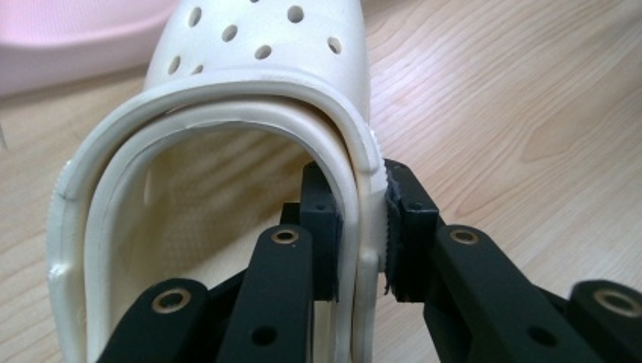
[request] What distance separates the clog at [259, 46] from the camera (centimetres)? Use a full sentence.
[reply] In this image, the depth of the clog at [259, 46] is roughly 10.3 cm.
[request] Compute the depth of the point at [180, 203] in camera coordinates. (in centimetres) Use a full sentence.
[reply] The camera is separated from the point at [180, 203] by 18.4 cm.
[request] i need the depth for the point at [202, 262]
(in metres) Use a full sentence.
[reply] Measured from the camera, the point at [202, 262] is 0.181 m away.
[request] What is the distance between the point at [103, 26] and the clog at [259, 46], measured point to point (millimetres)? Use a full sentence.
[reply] A string stretched from the point at [103, 26] to the clog at [259, 46] would measure 168 mm.
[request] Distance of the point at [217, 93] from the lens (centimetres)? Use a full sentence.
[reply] Looking through the camera, the point at [217, 93] is about 8.2 cm away.
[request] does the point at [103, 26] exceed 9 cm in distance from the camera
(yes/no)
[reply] yes
